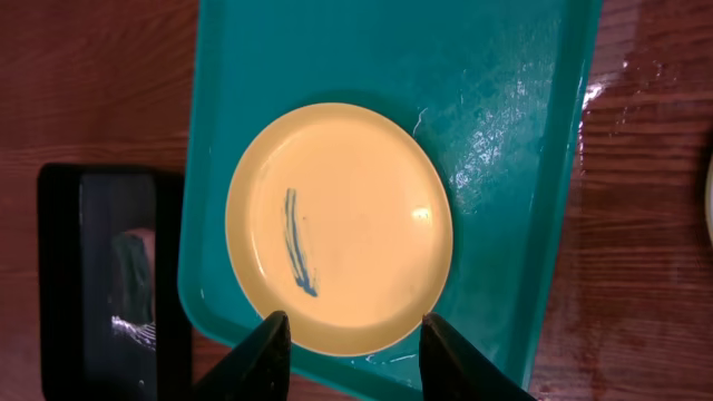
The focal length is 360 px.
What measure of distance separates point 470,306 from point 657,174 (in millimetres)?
134

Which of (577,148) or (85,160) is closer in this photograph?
(577,148)

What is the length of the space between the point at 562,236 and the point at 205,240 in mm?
294

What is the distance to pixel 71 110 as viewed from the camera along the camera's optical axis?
1.368 ft

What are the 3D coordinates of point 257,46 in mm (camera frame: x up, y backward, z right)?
(130, -306, -81)

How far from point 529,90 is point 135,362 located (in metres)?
0.454

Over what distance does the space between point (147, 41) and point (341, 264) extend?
11.87 inches

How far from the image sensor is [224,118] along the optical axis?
32.4cm

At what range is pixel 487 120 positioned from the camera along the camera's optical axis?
236mm

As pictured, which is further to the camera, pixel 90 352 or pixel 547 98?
pixel 90 352

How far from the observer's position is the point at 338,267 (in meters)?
0.283

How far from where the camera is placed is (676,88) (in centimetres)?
19.8

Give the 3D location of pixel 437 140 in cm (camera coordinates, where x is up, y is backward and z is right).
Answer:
(4.0, -25.0, 5.8)

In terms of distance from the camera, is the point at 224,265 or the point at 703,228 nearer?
the point at 703,228

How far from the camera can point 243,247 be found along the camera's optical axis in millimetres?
308

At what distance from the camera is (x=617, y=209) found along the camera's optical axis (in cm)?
21.1

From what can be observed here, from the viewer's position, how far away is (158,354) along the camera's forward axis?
319 millimetres

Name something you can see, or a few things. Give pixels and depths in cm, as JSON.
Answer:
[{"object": "smeared plate", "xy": [339, 227], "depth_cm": 28.1}, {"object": "blue tray", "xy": [507, 123], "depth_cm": 23.1}]
